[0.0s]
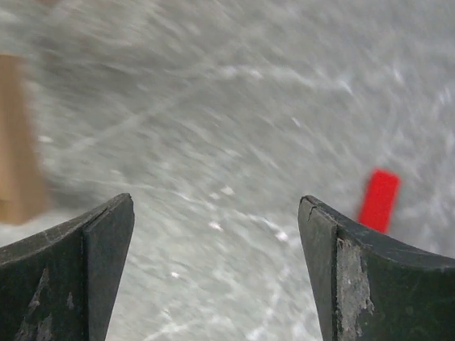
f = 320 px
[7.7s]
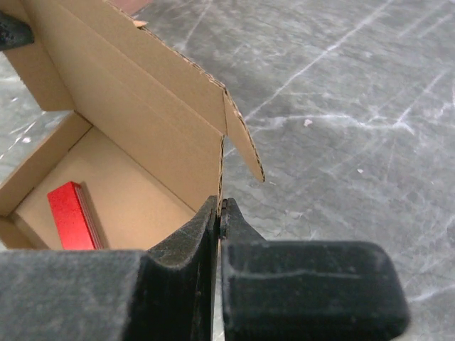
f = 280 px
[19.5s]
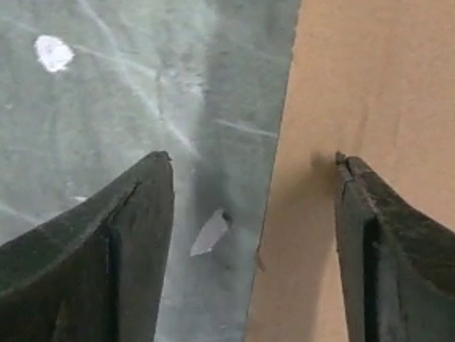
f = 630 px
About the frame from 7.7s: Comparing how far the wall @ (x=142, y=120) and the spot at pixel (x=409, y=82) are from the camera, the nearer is the wall @ (x=142, y=120).
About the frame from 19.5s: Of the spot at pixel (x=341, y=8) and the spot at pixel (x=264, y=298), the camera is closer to the spot at pixel (x=341, y=8).
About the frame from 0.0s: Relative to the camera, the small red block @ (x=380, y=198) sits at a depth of 14 inches.
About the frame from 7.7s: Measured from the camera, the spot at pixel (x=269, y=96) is 13 inches away.
